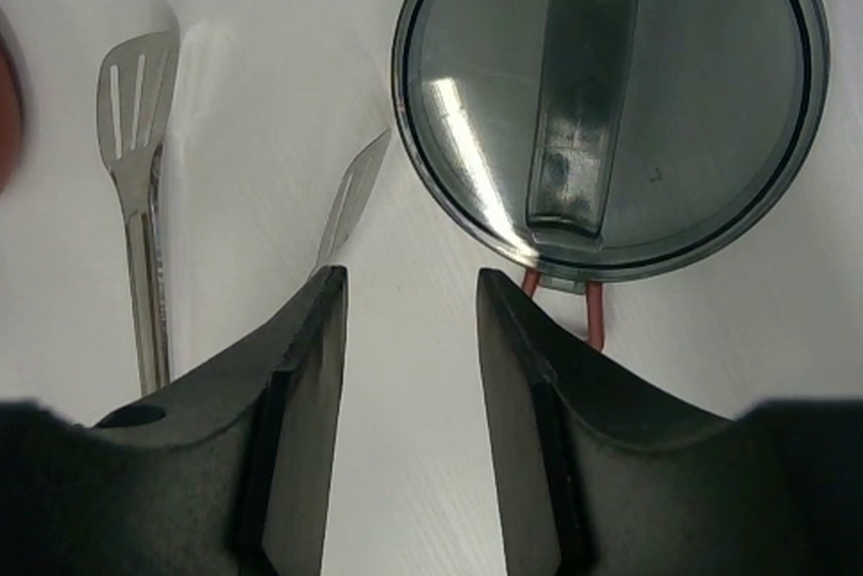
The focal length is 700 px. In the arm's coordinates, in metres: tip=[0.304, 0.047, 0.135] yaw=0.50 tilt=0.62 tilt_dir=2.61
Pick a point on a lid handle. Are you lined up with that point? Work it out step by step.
Lid handle: pixel (592, 13)
Going straight down, the gripper lands at: (522, 141)
Offset right in the picture ≈ 0.025 m
Offset up in the picture ≈ 0.049 m
Picture right, in the arm's axes = (cos(yaw), sin(yaw)) = (cos(0.50), sin(0.50)) = (0.878, 0.479)
Picture up, in the arm's axes = (-sin(yaw), cos(yaw)) = (-0.479, 0.878)
Move = offset right × picture right + offset up × picture up = 0.025 × (0.878, 0.479) + 0.049 × (-0.479, 0.878) = (-0.002, 0.055) m
Goal = tip + move = (0.304, 0.047) + (-0.002, 0.055) = (0.302, 0.102) m
Distance to move = √((-0.002)² + 0.055²) = 0.055 m
Lined up (within 0.02 m)? 0.055 ≥ 0.02, so no
